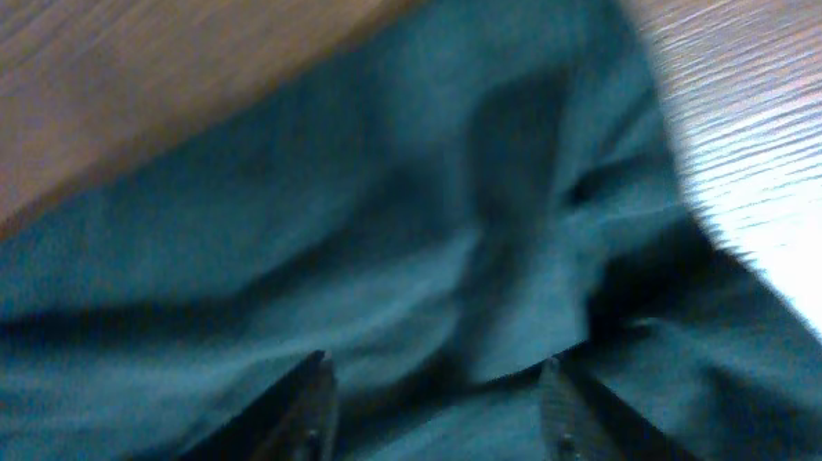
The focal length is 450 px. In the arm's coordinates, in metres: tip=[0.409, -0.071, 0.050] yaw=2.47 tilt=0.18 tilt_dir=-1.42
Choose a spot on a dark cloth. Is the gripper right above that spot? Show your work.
Dark cloth: at (424, 224)
Going straight down, the gripper lands at: (462, 262)
Error right in the picture ≈ -0.013 m
Error up in the picture ≈ 0.013 m
Picture right, in the arm's axes = (cos(yaw), sin(yaw)) = (cos(2.47), sin(2.47)) = (-0.783, 0.622)
Picture up, in the arm's axes = (-sin(yaw), cos(yaw)) = (-0.622, -0.783)
Move = error right × picture right + error up × picture up = -0.013 × (-0.783, 0.622) + 0.013 × (-0.622, -0.783) = (0.002, -0.018) m
Target = tip + move = (0.409, -0.071) + (0.002, -0.018) = (0.411, -0.089) m
Distance to move = √(0.002² + (-0.018)²) = 0.018 m
Lined up (within 0.02 m)? 0.018 < 0.02, so yes
